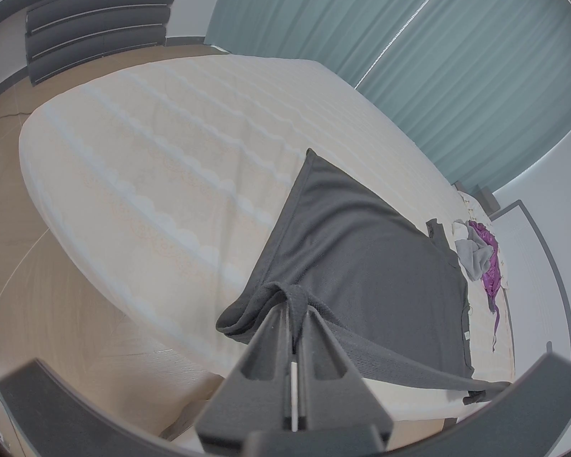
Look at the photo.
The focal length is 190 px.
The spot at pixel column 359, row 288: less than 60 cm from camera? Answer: yes
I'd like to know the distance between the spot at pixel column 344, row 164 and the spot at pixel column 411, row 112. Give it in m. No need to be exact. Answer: 1.48 m
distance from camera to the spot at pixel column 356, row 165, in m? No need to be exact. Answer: 0.40 m
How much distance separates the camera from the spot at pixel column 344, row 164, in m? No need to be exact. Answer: 0.37 m
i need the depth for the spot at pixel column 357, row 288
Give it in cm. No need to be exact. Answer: 23 cm
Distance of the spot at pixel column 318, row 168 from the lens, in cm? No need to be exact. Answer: 31 cm
